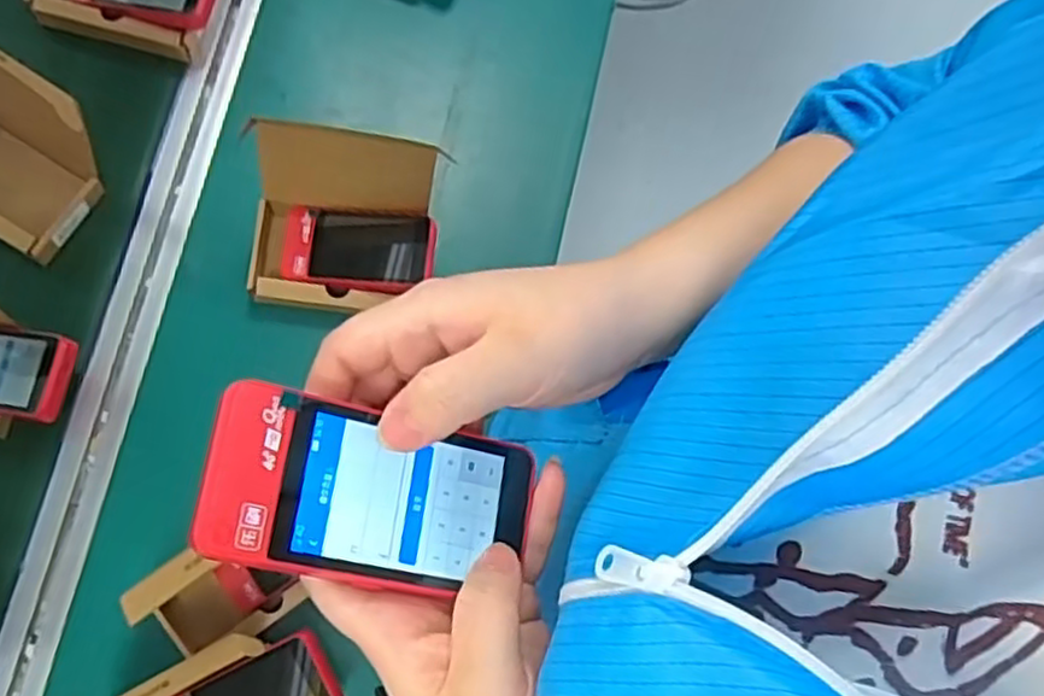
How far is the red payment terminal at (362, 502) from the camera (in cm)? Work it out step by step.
Endpoints: (203, 465), (525, 535)
Physical span: about 12.1 cm
Apparent span = sqrt((525 - 203)^2 + (535 - 465)^2) = 330 px
Focal length: about 830 px
Distance = focal length * physical span / apparent span = 830 * 12.1 / 330 = 30.4 cm
